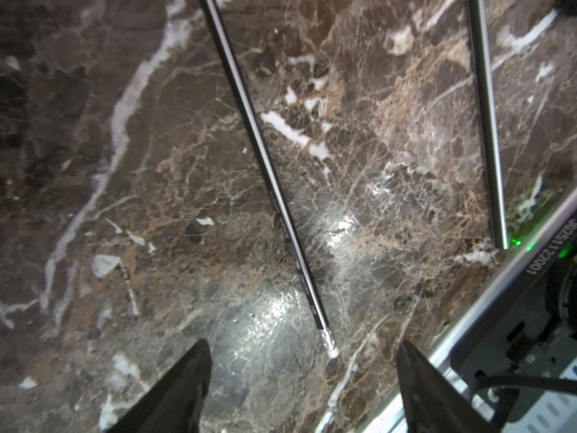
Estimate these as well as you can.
- the point at (290,158) depth (from camera): 12.9 cm.
- the point at (17,314) depth (from camera): 12.9 cm.
- the point at (569,31) depth (from camera): 13.1 cm.
- the point at (355,416) depth (from camera): 15.8 cm.
- the point at (333,245) depth (from camera): 13.8 cm.
- the point at (216,196) depth (from camera): 12.9 cm.
